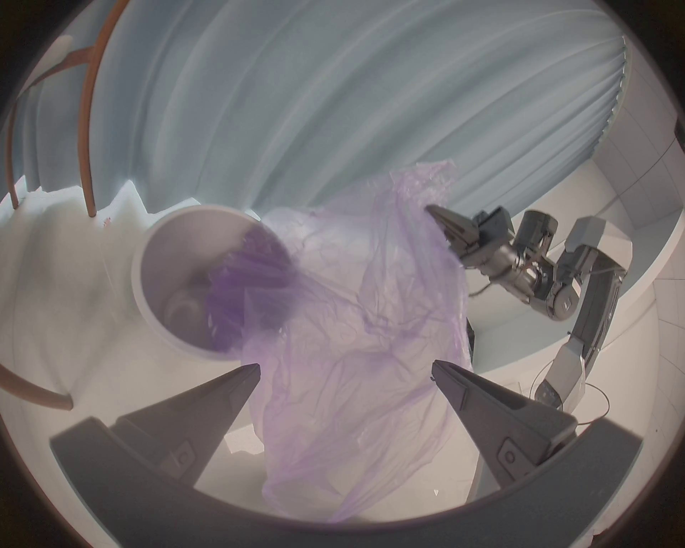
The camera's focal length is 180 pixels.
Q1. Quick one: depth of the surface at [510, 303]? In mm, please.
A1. It's about 1577 mm away.

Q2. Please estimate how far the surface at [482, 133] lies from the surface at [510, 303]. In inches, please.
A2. The distance is about 75.9 in.

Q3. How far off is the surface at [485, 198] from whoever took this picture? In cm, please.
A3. 95.3 cm.

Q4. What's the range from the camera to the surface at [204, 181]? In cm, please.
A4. Roughly 38.3 cm.

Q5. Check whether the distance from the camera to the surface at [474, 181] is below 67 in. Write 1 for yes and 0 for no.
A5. 1

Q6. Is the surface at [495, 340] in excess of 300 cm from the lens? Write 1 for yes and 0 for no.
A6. 0

